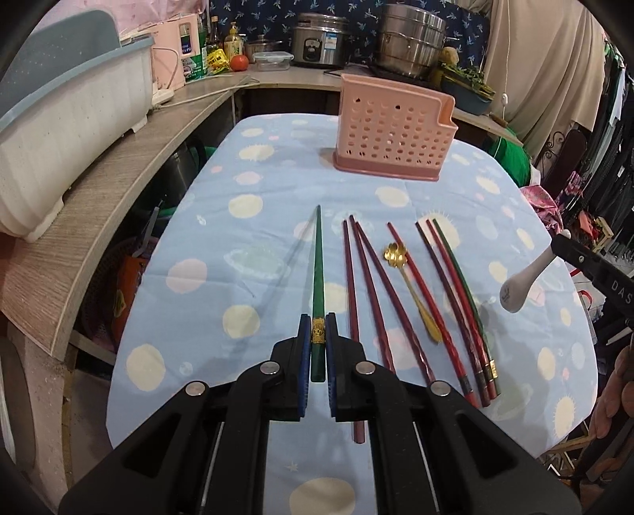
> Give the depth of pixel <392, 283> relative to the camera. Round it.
25 centimetres
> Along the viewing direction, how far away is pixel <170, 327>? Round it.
20 centimetres
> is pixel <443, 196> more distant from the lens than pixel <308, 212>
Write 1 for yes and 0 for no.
1
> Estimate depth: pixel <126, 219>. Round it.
51 centimetres
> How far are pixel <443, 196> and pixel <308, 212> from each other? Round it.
22 centimetres
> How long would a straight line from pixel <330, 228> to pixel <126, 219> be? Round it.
58 centimetres
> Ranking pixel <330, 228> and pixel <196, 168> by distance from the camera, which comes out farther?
pixel <196, 168>
